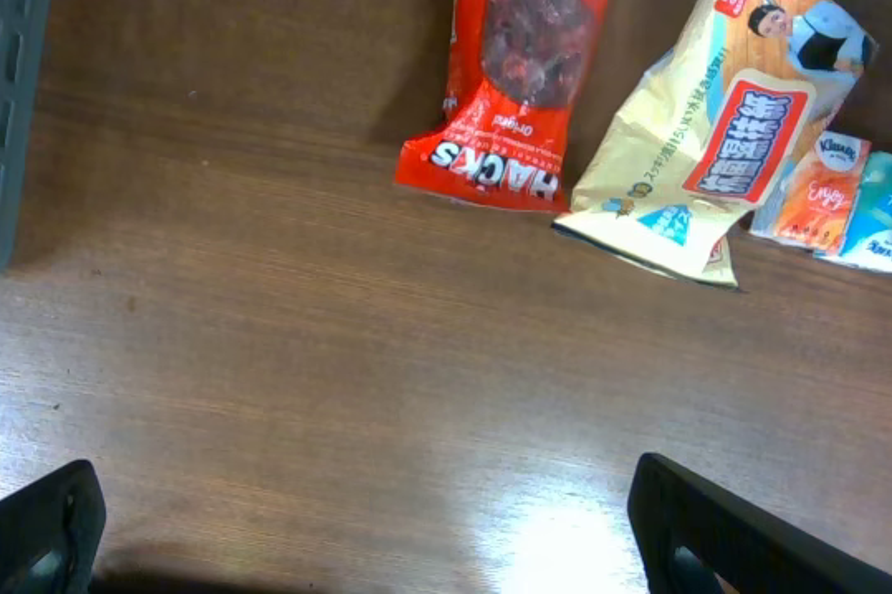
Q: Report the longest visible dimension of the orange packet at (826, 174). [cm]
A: I make the orange packet at (826, 174) about 7.5 centimeters.
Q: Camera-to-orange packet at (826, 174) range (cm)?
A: Estimated at 35.5 centimeters.
